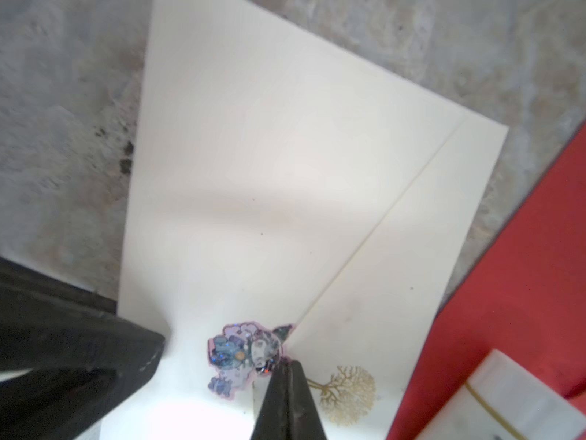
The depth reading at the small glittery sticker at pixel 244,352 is 0.091 m.
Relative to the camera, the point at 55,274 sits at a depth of 0.089 m.
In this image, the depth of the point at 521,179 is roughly 0.089 m.
